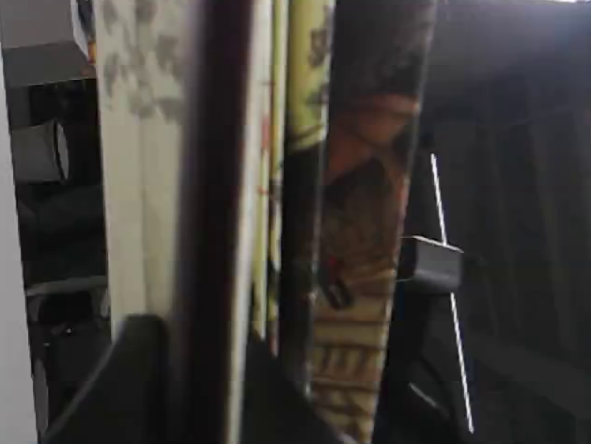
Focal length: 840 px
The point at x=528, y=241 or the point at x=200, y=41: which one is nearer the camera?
The point at x=200, y=41 is closest.
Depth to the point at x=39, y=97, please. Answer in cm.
Approximately 323 cm.
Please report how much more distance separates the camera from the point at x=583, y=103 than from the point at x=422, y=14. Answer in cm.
By about 416 cm.
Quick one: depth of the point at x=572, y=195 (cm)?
It's about 445 cm away.
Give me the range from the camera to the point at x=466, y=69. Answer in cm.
539 cm from the camera.
